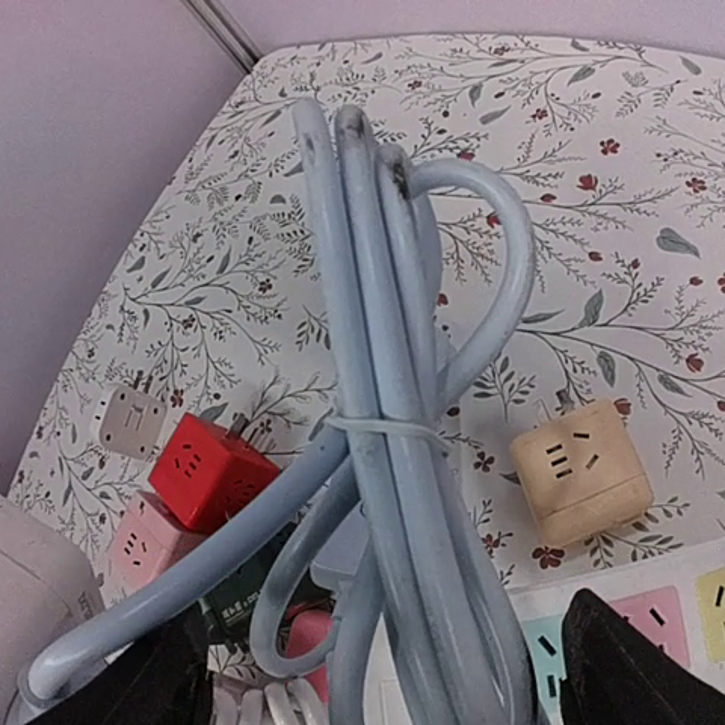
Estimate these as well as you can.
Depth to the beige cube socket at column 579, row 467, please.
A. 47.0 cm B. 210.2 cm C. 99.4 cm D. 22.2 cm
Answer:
D
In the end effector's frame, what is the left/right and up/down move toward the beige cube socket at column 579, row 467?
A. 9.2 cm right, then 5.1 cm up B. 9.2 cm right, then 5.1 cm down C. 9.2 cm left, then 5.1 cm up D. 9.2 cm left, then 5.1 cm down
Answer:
B
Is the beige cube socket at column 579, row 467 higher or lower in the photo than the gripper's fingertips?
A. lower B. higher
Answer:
B
